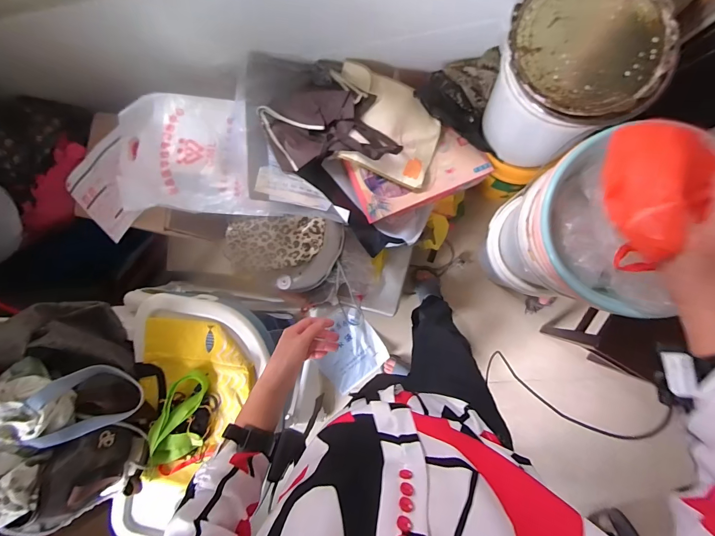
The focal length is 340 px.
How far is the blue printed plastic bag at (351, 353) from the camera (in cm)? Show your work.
Edges: (347, 306), (347, 395)
Actual span ≈ 37.6 cm
Span in pixels = 395 - 306 = 89 px
Depth = focal length × actual span / span in pixels = 340 × 37.6 / 89 = 143.6 cm
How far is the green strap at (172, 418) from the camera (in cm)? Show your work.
Edges: (205, 374), (149, 467)
Actual span ≈ 21.8 cm
Span in pixels = √((205 - 149)² + (467 - 374)²) = 109 px
Depth = focal length × actual span / span in pixels = 340 × 21.8 / 109 = 68.0 cm
